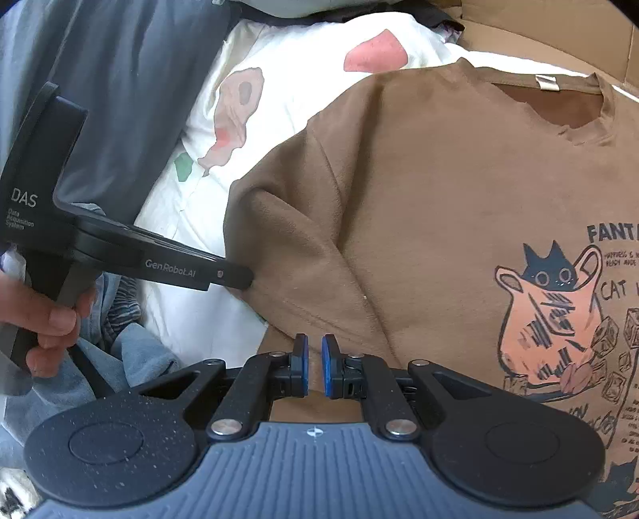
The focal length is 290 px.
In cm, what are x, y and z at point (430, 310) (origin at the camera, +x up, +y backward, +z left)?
(-2.6, -19.0, -7.4)

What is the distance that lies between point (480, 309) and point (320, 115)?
219 mm

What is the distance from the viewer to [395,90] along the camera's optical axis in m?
0.24

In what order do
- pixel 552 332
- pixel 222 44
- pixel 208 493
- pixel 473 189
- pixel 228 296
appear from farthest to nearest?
pixel 222 44, pixel 228 296, pixel 473 189, pixel 552 332, pixel 208 493

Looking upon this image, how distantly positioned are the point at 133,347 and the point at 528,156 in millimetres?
408

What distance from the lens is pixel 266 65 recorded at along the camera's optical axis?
292 millimetres

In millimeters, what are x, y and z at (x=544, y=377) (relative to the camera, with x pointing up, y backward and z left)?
(-70, -145, -149)

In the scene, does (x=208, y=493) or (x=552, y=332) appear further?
(x=552, y=332)

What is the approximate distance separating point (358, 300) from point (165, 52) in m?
0.38

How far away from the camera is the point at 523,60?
0.744 ft

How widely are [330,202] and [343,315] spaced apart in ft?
0.30

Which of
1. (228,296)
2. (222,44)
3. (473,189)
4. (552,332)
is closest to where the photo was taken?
(552,332)

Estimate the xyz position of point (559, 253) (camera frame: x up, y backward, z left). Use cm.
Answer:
(1.3, -16.3, -17.4)

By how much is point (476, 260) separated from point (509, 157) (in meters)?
0.10

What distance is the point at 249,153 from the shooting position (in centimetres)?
29.8

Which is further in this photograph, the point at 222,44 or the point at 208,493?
the point at 222,44

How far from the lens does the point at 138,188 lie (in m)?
0.33

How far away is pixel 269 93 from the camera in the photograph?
28.7cm

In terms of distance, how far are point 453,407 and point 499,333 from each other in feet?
0.45

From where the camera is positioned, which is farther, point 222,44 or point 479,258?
point 222,44

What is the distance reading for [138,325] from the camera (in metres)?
0.28

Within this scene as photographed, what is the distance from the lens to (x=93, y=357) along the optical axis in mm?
217

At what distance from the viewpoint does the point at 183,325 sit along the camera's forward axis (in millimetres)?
265
